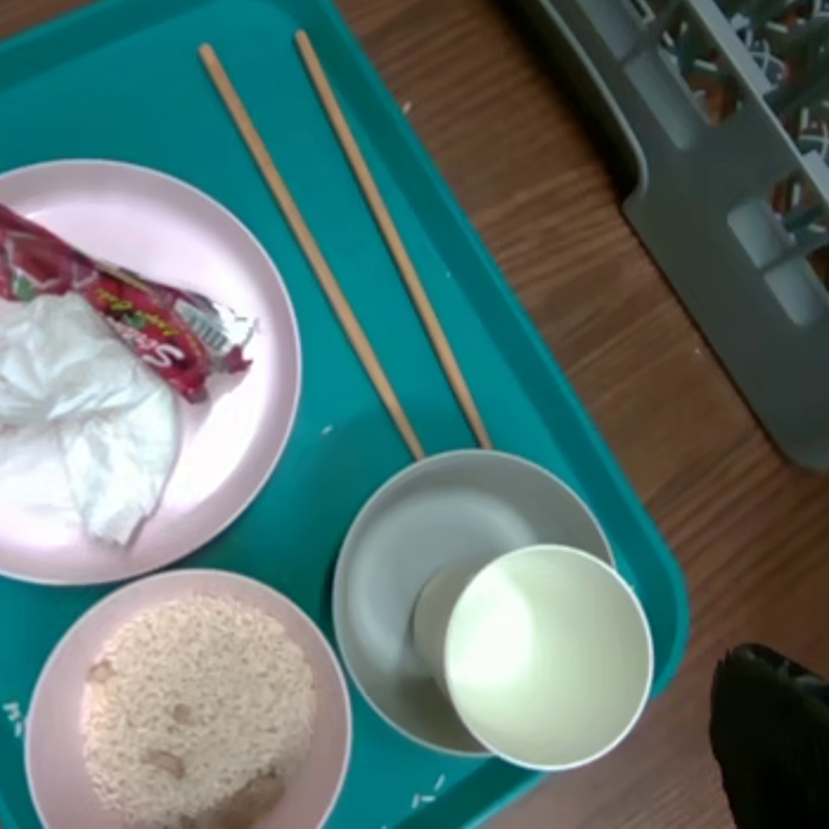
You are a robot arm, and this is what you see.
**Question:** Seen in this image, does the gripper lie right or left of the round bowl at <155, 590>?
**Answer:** Right.

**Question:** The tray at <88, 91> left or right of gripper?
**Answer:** Left.

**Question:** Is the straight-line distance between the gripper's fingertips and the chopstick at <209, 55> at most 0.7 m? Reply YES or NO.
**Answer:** YES.

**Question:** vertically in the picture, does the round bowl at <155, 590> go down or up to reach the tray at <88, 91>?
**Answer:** Up.

